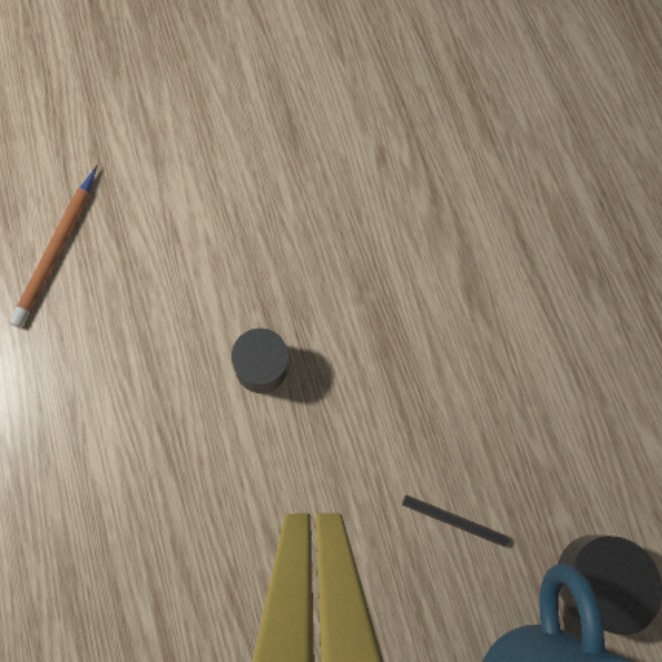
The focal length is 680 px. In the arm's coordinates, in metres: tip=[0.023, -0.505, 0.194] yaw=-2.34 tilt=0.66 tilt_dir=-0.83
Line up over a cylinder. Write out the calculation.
Cylinder: pixel (260, 360)
Going straight down, the gripper lands at: (290, 510)
Gap right in the image ≈ -0.017 m
Gap up in the image ≈ 0.085 m
Image right, in the arm's axes = (cos(yaw), sin(yaw)) = (cos(-2.34), sin(-2.34)) = (-0.696, -0.718)
Image up, in the arm's axes = (-sin(yaw), cos(yaw)) = (0.718, -0.696)
Move = gap right × image right + gap up × image up = -0.017 × (-0.696, -0.718) + 0.085 × (0.718, -0.696) = (0.073, -0.047) m
Goal = tip + move = (0.023, -0.505) + (0.073, -0.047) = (0.096, -0.552) m
Length of the move = √(0.073² + (-0.047)²) = 0.087 m
Lined up already (within 0.02 m)? 0.087 ≥ 0.02, so no
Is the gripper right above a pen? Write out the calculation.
Pen: pixel (51, 252)
Going straight down, the gripper lands at: (290, 510)
Gap right in the image ≈ -0.154 m
Gap up in the image ≈ 0.167 m
Image right, in the arm's axes = (cos(yaw), sin(yaw)) = (cos(-2.34), sin(-2.34)) = (-0.696, -0.718)
Image up, in the arm's axes = (-sin(yaw), cos(yaw)) = (0.718, -0.696)
Move = gap right × image right + gap up × image up = -0.154 × (-0.696, -0.718) + 0.167 × (0.718, -0.696) = (0.227, -0.006) m
Goal = tip + move = (0.023, -0.505) + (0.227, -0.006) = (0.250, -0.511) m
Length of the move = √(0.227² + (-0.006)²) = 0.227 m
Lined up (within 0.02 m)? 0.227 ≥ 0.02, so no
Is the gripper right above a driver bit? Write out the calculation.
Driver bit: pixel (455, 520)
Going straight down, the gripper lands at: (290, 510)
Gap right in the image ≈ 0.098 m
Gap up in the image ≈ -0.008 m
Image right, in the arm's axes = (cos(yaw), sin(yaw)) = (cos(-2.34), sin(-2.34)) = (-0.696, -0.718)
Image up, in the arm's axes = (-sin(yaw), cos(yaw)) = (0.718, -0.696)
Move = gap right × image right + gap up × image up = 0.098 × (-0.696, -0.718) + (-0.008) × (0.718, -0.696) = (-0.074, -0.065) m
Goal = tip + move = (0.023, -0.505) + (-0.074, -0.065) = (-0.051, -0.570) m
Length of the move = √((-0.074)² + (-0.065)²) = 0.098 m
Lined up (within 0.02 m)? 0.098 ≥ 0.02, so no
